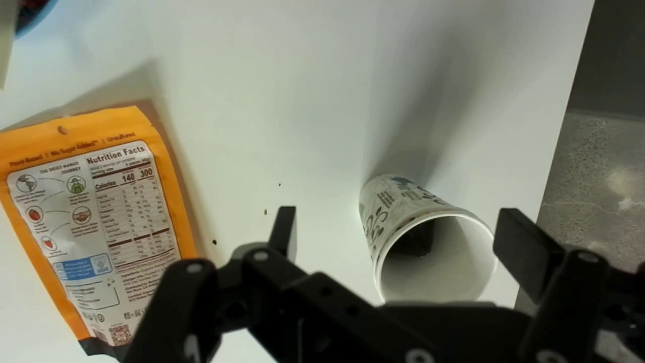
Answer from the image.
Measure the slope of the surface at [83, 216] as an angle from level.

26 deg

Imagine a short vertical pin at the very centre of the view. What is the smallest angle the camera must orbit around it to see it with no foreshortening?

69 deg

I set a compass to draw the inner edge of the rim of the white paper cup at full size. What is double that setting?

76 mm

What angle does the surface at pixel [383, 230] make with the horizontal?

82 deg

